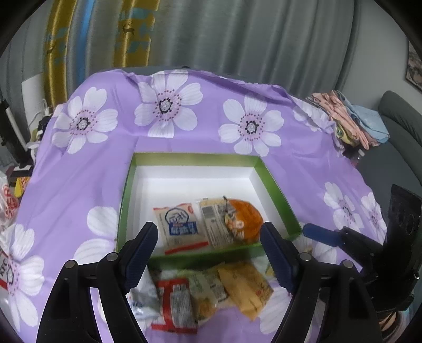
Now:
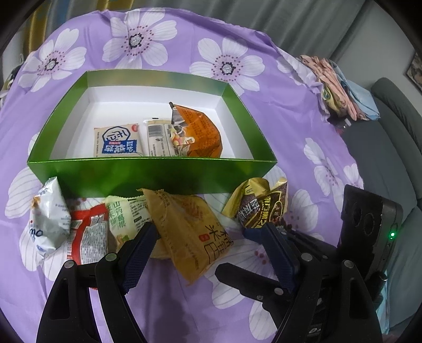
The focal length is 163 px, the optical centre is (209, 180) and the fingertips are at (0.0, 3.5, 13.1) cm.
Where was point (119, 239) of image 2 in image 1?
[201, 300]
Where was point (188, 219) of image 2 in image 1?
[248, 283]
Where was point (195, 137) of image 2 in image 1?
[244, 221]
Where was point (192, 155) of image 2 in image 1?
[249, 242]
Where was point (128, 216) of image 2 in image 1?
[205, 284]
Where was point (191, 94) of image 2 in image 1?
[228, 169]
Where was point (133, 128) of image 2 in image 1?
[189, 209]
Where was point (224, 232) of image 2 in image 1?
[268, 285]
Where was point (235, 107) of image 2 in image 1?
[265, 178]
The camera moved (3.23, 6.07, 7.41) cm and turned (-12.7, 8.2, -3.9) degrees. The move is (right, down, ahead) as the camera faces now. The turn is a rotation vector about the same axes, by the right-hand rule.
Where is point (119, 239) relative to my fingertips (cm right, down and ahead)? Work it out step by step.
In image 1: (201, 300)
Lens distortion: too large to triangulate
Depth: about 11.7 cm
Right of the camera: about -7.7 cm
Down from the camera: about 5.1 cm
From the fingertips = (right, down, depth) - fingertips = (-7.7, 5.1, 11.7) - (0.0, 3.5, 13.1) = (-7.7, 1.6, -1.4) cm
Is that point where the fingertips would close? no
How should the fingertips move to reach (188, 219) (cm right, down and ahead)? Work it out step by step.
In image 1: (248, 283)
Lens distortion: too large to triangulate
Depth: about 12.8 cm
Right of the camera = (x - centre x) * depth / focal length = (188 - 209) * 12.8 / 163 = -1.6 cm
Down from the camera = (y - centre y) * depth / focal length = (219 - 180) * 12.8 / 163 = 3.1 cm
From the fingertips = (right, down, depth) - fingertips = (-1.6, 3.1, 12.8) - (0.0, 3.5, 13.1) = (-1.6, -0.4, -0.3) cm
Is that point where the fingertips would close? yes
